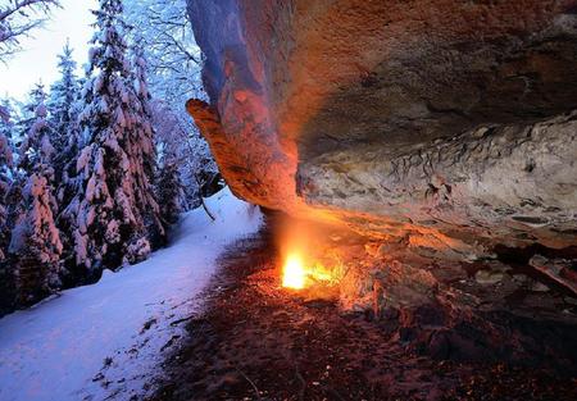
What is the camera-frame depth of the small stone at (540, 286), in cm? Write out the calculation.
Opposite edges: (530, 287), (549, 288)
Physical span across the line of sight ≈ 20.7 cm
Span in the image = √((549 − 530)² + (288 − 287)²) = 19 px
Focal length ≈ 350 px
Depth = focal length × physical span ÷ span in the image = 350 × 20.7 ÷ 19 = 381.3 cm
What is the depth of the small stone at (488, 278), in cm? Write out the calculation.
Opposite edges: (474, 275), (503, 279)
Physical span across the line of sight ≈ 35.1 cm
Span in the image = √((503 − 474)² + (279 − 275)²) = 29 px
Depth = focal length × physical span ÷ span in the image = 350 × 35.1 ÷ 29 = 423.6 cm
